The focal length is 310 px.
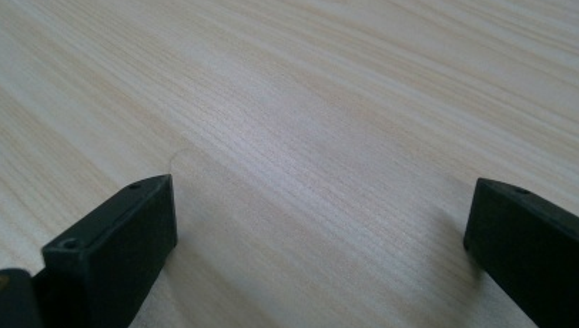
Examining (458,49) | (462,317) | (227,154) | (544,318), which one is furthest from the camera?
(458,49)

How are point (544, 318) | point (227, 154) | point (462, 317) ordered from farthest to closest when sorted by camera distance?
point (227, 154) → point (462, 317) → point (544, 318)

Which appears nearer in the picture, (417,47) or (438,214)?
(438,214)

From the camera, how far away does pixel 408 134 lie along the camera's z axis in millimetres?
117

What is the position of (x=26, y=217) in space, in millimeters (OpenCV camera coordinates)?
(-88, 18, 103)

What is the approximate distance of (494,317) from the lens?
8.8cm

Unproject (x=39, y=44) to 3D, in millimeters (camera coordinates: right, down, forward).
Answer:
(-114, -54, 140)

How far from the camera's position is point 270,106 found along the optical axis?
0.123 metres

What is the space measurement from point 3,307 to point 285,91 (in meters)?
0.105

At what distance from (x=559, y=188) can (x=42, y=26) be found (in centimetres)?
22.7

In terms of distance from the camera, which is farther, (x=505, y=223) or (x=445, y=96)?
(x=445, y=96)

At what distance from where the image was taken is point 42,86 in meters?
0.129

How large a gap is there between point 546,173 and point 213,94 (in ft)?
0.417

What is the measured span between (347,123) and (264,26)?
0.064 m

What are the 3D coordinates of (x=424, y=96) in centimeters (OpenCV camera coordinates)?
(5.4, -2.7, 12.5)

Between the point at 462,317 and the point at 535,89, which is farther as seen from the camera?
the point at 535,89

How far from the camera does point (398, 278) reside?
0.306 feet

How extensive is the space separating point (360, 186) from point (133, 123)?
8.9 centimetres

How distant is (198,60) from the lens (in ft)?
0.442

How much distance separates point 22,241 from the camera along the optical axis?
99 mm

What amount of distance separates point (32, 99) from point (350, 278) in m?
0.142

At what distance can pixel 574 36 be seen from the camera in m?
0.140

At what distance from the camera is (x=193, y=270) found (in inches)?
3.74
